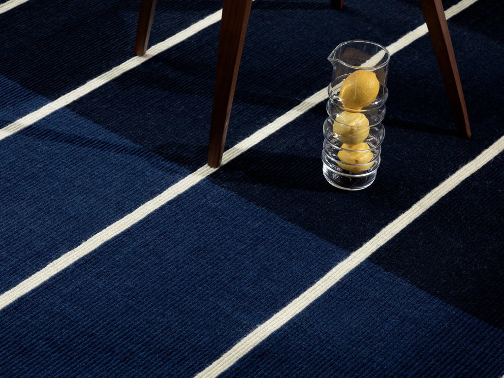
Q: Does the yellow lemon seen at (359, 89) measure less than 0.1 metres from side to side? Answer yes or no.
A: yes
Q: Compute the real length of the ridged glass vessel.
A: approximately 0.23 metres
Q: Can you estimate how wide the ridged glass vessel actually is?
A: approximately 0.09 metres
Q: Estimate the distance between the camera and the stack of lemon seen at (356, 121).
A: approximately 1.71 metres
